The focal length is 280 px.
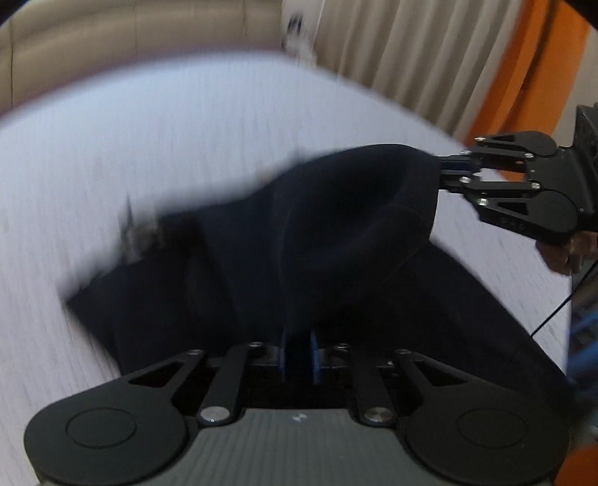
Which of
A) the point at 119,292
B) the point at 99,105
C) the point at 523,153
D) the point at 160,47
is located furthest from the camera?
the point at 160,47

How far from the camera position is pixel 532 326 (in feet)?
1.149

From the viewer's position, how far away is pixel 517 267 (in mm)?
443

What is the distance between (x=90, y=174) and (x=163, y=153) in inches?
5.83

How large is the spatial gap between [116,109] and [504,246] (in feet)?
3.454

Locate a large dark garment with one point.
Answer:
(336, 239)

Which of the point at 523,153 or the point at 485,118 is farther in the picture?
the point at 485,118

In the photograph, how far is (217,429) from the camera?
0.054 metres

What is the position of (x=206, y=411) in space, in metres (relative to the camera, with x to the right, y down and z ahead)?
(-0.023, 0.037, 0.061)

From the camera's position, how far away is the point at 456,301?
0.342m

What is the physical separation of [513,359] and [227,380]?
386mm

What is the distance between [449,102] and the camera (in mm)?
1245

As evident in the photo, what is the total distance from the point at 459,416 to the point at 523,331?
1.403 ft

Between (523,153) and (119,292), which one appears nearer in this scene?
(523,153)

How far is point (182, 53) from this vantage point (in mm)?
1055

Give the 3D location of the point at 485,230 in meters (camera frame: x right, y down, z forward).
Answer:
(0.398, -0.076, 0.499)

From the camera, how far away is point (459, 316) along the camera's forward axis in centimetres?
32.1

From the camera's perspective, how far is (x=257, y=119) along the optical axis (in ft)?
2.027

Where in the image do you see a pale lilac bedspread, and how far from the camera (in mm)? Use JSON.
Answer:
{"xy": [150, 150], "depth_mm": 458}
